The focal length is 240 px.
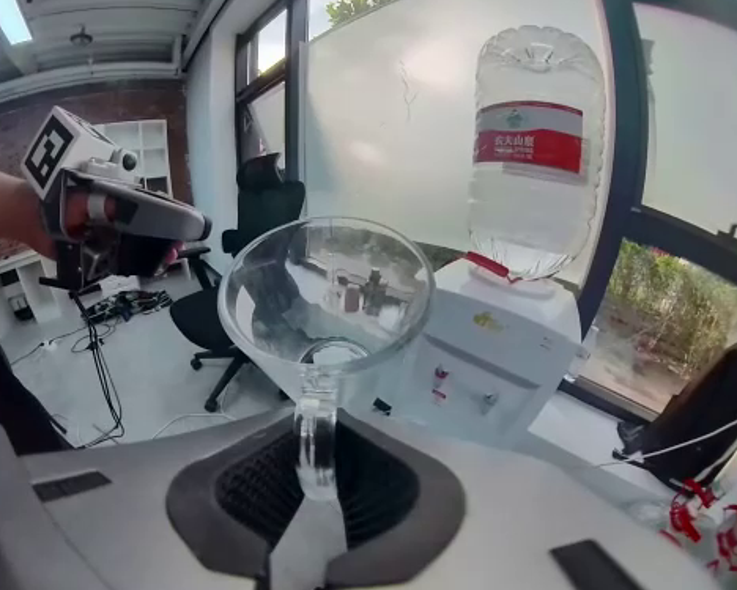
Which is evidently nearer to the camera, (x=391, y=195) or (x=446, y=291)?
(x=446, y=291)

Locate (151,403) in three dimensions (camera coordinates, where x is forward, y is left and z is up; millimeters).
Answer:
(894, 1135, -604)

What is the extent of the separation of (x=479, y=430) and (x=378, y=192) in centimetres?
113.2

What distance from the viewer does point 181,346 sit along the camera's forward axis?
1.323 metres

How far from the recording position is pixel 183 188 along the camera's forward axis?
2.295m

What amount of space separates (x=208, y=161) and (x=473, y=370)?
2683 millimetres

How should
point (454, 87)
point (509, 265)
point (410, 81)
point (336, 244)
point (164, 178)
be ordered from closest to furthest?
point (336, 244) < point (509, 265) < point (454, 87) < point (410, 81) < point (164, 178)

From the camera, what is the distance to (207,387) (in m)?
1.088

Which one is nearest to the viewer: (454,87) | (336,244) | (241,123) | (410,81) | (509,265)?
(336,244)

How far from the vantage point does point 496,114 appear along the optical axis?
325mm

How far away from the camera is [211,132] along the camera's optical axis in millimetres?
1651

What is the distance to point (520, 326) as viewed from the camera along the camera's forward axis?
0.366 metres

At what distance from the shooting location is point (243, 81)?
160.7 cm

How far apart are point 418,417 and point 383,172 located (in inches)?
43.48

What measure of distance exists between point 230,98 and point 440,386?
2.804m

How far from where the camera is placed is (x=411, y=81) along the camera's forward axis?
886mm

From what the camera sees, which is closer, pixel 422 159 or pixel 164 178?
pixel 422 159

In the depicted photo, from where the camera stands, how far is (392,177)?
3.705 feet

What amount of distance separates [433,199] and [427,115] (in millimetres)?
383

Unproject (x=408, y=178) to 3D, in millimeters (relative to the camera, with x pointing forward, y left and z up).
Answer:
(1084, -204, 558)

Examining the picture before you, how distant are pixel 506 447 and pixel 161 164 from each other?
142.56 inches

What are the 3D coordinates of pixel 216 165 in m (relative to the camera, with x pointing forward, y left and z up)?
(1.812, 1.418, 1.256)

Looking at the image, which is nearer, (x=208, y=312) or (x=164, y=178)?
(x=208, y=312)
